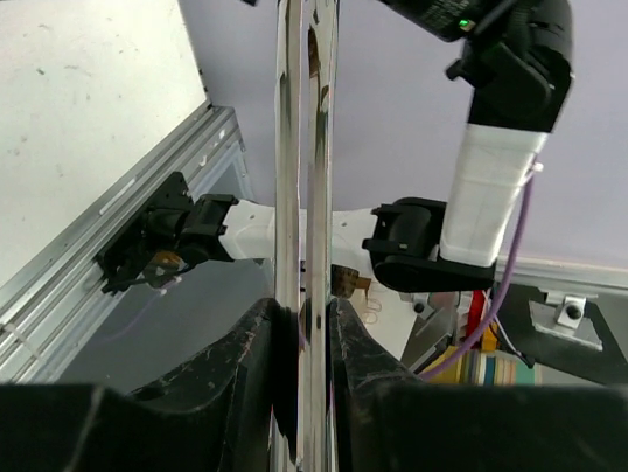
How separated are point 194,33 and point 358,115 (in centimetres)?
29.2

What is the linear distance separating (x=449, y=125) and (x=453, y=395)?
2.478 ft

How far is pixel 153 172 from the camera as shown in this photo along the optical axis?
666mm

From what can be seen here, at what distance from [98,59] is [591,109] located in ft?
2.160

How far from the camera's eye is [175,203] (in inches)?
27.89

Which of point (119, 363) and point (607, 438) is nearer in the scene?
point (607, 438)

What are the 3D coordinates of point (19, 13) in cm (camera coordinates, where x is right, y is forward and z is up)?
(-28.9, 46.0, 21.8)

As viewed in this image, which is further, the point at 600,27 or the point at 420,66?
the point at 420,66

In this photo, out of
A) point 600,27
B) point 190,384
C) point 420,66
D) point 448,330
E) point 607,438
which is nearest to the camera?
point 607,438

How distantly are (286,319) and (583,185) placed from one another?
0.757 metres

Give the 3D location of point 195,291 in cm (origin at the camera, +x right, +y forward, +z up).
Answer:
(-20.7, 80.2, -9.8)

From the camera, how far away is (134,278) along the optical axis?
0.633 meters

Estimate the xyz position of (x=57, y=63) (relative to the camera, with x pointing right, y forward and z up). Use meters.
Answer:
(-0.277, 0.504, 0.186)

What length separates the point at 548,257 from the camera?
84.4 cm

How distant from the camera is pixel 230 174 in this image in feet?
2.860

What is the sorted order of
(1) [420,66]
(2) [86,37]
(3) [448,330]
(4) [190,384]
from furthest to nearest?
(3) [448,330] → (1) [420,66] → (2) [86,37] → (4) [190,384]

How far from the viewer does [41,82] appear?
48.7 cm

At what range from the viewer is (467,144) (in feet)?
1.169

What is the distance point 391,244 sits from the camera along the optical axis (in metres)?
0.497

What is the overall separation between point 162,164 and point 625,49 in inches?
25.41

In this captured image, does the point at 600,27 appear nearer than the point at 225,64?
Yes

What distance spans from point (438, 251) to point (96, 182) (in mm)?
417

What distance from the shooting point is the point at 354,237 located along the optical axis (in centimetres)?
52.6
